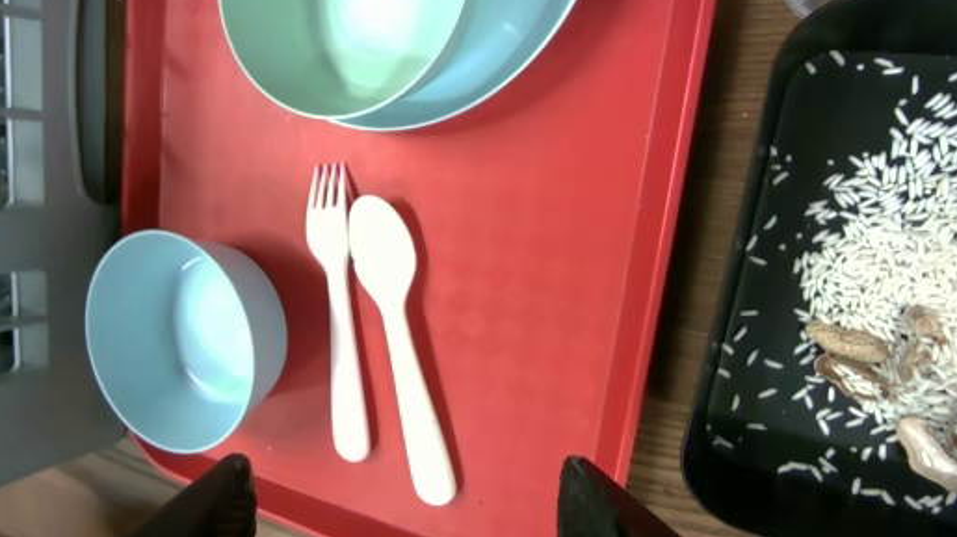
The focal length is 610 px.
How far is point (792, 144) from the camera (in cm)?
22.8
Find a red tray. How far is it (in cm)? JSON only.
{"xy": [532, 188], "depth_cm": 27.1}
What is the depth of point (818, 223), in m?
0.228
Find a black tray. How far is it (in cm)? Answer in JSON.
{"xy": [933, 30], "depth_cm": 19.8}
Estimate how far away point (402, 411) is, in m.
0.304
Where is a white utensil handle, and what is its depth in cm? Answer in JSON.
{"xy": [433, 476], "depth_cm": 30.1}
